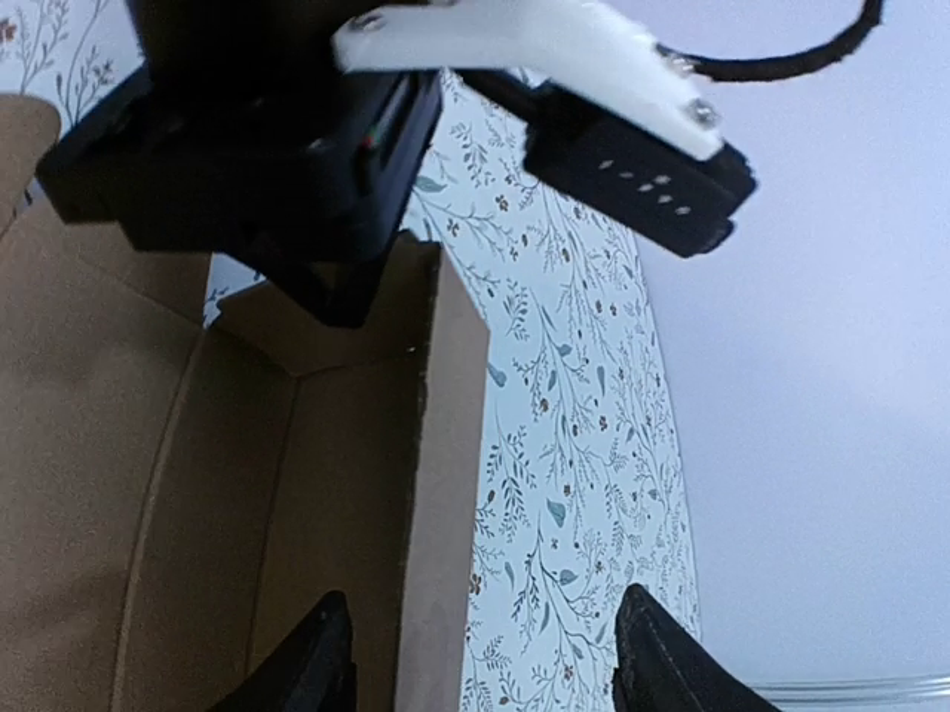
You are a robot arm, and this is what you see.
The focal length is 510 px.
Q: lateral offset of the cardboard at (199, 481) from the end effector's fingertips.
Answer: left by 105 millimetres
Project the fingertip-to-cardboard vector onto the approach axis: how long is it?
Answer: 69 millimetres
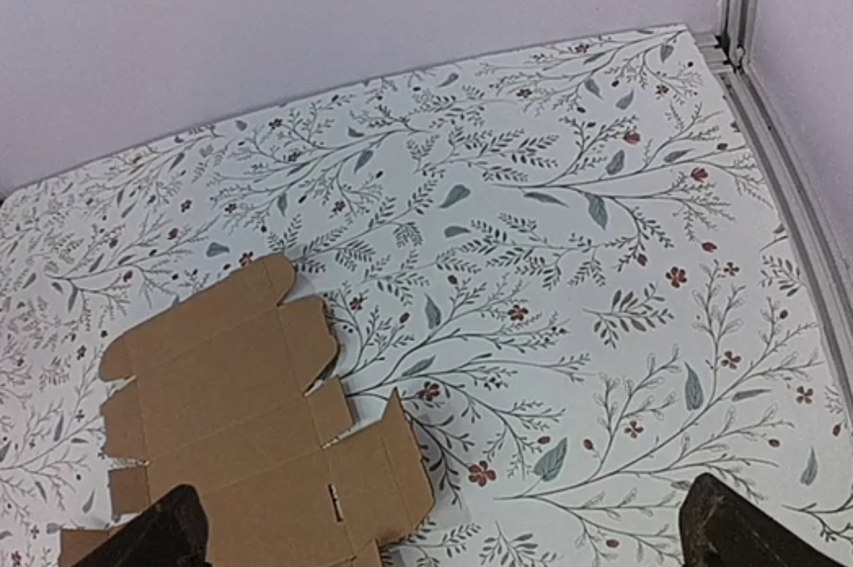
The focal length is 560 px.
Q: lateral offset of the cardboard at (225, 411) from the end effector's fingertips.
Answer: left by 181 millimetres
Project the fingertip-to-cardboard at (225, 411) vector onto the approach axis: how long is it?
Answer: 273 millimetres
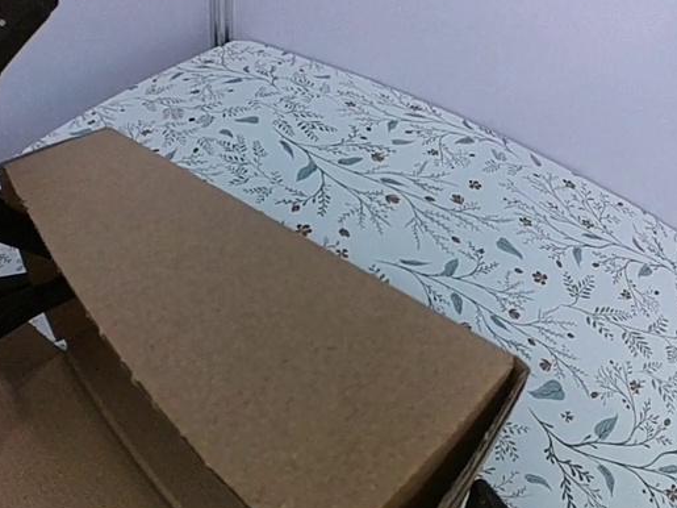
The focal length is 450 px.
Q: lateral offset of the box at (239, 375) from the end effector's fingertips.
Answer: left by 24 millimetres
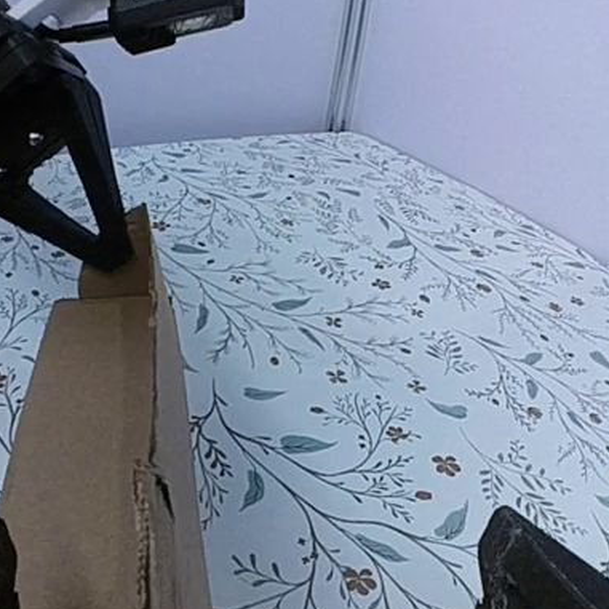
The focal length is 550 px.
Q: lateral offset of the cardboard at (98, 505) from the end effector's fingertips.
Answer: left by 38 millimetres
